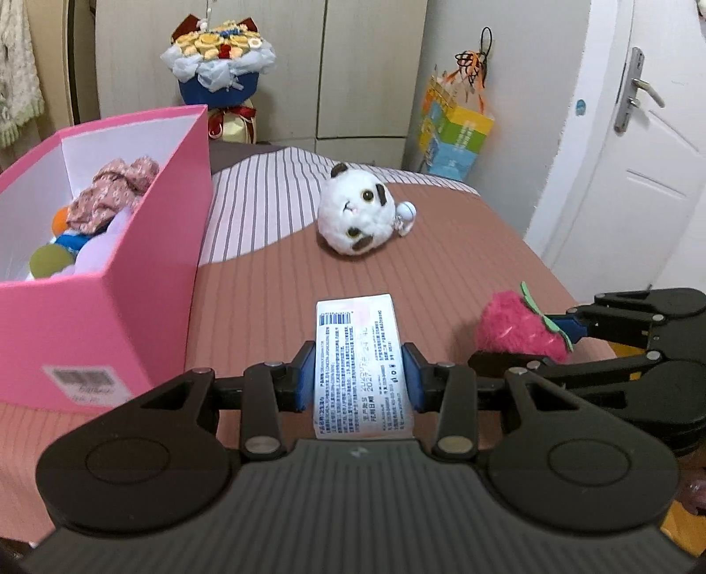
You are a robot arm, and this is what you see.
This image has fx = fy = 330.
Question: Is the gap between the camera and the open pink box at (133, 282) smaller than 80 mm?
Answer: nope

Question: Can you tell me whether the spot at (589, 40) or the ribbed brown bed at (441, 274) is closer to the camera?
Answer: Comparing how far the spot at (589, 40) and the ribbed brown bed at (441, 274) are from the camera, the nearer is the ribbed brown bed at (441, 274).

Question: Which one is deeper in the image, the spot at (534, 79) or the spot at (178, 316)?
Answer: Comparing the spot at (534, 79) and the spot at (178, 316), the more distant object is the spot at (534, 79).

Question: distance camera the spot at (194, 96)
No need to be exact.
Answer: The photo places the spot at (194, 96) at a depth of 590 mm.

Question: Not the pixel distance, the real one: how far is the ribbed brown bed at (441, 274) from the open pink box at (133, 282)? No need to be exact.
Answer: The estimated distance from the open pink box at (133, 282) to the ribbed brown bed at (441, 274) is 246 mm.

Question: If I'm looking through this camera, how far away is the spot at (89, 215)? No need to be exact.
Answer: The spot at (89, 215) appears at a camera distance of 203 mm.

